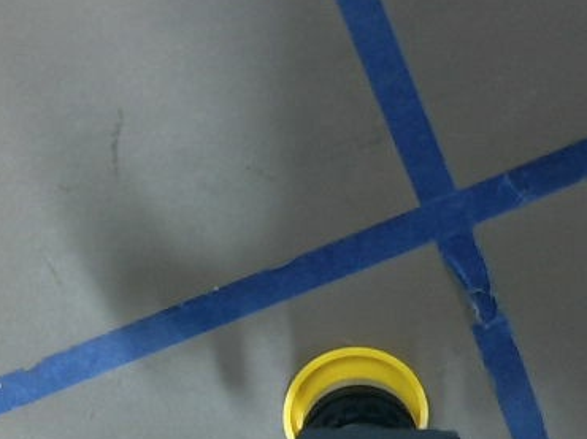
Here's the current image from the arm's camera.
<question>From the camera, how far is point <173, 3> in millimeters?</question>
<answer>184 millimetres</answer>
<question>Is point <97, 149> more distant from the camera than 400 millimetres? Answer yes or no.</question>
<answer>No</answer>
<question>Give the depth of point <451, 56> relative to the camera. Answer in millimeters.</question>
<answer>185 millimetres</answer>
